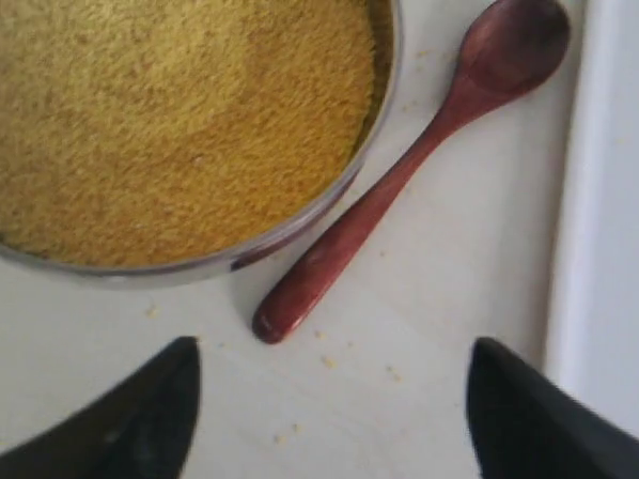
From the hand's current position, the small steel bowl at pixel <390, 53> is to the right.
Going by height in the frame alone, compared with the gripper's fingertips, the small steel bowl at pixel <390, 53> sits higher.
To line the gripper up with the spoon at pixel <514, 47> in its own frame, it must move 6.7 centimeters up.
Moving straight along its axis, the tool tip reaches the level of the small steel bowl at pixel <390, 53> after 6.7 centimeters.
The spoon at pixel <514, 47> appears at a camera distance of 22.9 centimeters.
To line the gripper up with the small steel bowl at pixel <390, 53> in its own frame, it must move 6.7 centimeters up.
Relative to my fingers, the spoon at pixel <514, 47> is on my right.
